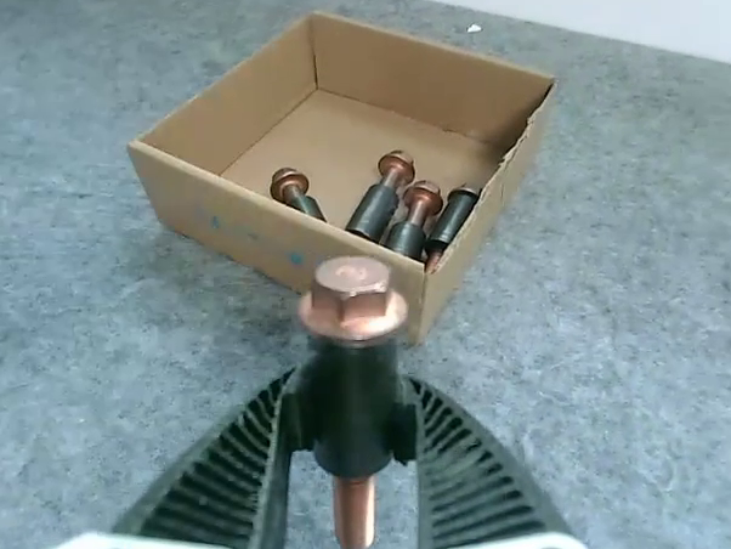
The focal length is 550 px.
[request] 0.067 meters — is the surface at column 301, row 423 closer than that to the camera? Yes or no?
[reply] no
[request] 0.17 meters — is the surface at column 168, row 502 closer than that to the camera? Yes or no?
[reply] yes
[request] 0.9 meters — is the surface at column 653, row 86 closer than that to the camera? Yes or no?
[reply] yes
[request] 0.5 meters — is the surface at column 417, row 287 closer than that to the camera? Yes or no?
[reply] yes
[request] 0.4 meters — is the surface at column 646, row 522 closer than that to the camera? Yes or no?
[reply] yes
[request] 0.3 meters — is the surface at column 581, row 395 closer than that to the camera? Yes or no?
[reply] yes
